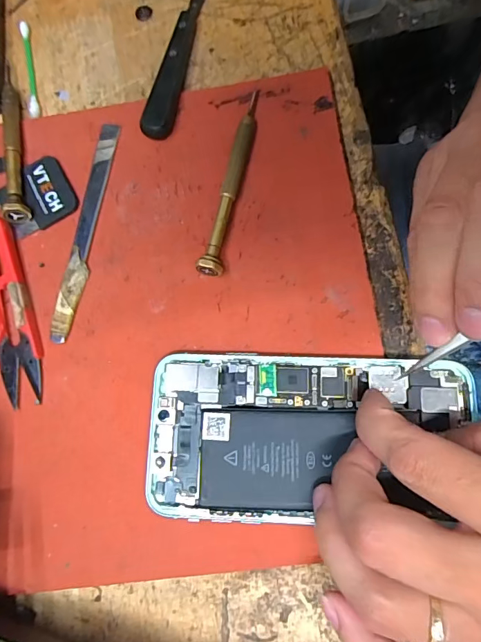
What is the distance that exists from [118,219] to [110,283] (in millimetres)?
37

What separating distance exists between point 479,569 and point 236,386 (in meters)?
0.115

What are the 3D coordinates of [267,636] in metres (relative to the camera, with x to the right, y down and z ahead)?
(0.012, 0.142, 0.187)

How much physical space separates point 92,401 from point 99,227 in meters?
0.094

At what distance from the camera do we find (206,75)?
0.823ft

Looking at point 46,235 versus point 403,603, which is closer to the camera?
point 403,603

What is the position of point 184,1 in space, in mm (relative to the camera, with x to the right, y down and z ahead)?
(-35, -200, 261)

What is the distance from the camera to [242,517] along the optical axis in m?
0.188

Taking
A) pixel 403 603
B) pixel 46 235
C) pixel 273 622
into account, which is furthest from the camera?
pixel 46 235

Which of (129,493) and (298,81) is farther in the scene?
(298,81)

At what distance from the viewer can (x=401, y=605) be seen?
0.454 feet

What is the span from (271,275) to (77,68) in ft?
0.594

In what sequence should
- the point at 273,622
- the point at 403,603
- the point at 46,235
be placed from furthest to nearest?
the point at 46,235 > the point at 273,622 > the point at 403,603

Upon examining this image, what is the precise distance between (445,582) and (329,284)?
0.433ft

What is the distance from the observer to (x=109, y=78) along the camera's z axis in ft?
0.836

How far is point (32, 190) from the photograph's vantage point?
23.2 centimetres

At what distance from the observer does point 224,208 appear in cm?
21.9

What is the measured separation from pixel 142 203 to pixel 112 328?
0.233 ft

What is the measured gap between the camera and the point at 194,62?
253 mm

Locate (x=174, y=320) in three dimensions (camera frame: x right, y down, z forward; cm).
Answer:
(-3.4, 0.0, 21.7)

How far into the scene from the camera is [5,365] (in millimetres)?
214

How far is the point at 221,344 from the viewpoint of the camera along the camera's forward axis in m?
0.213

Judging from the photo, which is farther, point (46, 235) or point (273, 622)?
point (46, 235)
